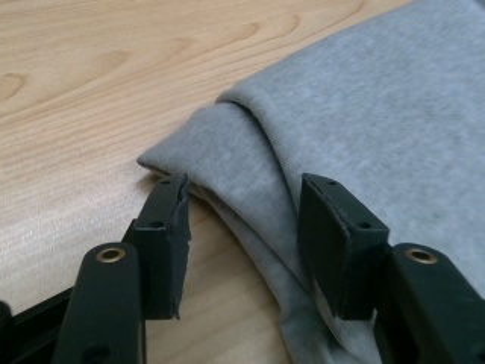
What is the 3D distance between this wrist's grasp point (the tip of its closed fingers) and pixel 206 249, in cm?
3.0

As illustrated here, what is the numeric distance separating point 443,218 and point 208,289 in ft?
0.31

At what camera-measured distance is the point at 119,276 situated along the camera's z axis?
61mm

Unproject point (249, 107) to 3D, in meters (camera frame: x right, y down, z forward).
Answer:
(0.002, -0.031, 0.137)

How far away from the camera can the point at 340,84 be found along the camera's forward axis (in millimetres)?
169

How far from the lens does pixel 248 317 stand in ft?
0.41

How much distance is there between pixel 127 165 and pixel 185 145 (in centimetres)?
3.3

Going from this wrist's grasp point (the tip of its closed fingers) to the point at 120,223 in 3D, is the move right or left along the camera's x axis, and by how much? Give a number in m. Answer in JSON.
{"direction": "left", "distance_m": 0.047}

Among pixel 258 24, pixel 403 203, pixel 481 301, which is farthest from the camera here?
pixel 258 24

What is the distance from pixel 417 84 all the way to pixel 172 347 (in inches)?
6.99

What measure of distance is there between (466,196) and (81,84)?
0.603 feet

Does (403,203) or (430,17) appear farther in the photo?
(430,17)

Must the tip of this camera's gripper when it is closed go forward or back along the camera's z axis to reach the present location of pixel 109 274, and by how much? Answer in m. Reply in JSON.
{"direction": "back", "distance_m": 0.053}

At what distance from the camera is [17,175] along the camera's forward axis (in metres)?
0.12

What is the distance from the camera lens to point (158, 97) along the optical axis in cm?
15.8

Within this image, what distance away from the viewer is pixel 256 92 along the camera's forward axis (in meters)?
0.14

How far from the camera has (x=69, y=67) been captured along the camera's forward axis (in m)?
0.15

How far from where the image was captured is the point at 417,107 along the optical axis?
17.6cm

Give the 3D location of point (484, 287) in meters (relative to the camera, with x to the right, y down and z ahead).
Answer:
(0.083, 0.037, 0.122)

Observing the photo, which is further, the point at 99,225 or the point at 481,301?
the point at 99,225

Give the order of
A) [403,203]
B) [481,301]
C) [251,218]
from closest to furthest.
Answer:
[481,301] → [251,218] → [403,203]

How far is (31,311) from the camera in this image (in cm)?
6.0

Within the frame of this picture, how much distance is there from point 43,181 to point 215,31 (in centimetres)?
12.8

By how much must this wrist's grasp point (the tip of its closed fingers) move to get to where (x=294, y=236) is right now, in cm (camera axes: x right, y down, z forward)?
(1.7, 0.9, -0.8)

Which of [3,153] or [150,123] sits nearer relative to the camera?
[3,153]

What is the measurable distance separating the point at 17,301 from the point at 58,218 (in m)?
0.03

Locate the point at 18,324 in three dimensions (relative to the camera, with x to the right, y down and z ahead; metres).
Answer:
(-0.041, 0.026, 0.057)
